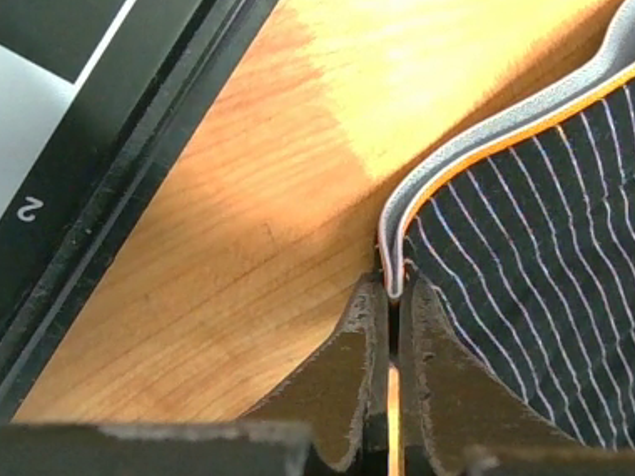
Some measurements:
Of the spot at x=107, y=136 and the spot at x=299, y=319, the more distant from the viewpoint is the spot at x=299, y=319.
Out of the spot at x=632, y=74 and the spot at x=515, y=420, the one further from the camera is the spot at x=632, y=74.
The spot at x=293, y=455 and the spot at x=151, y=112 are 7 cm apart.
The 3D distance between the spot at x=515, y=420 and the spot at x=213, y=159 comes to 7 cm.
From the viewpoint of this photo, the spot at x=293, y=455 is 3 cm away.
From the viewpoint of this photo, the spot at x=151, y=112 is 10 cm away.
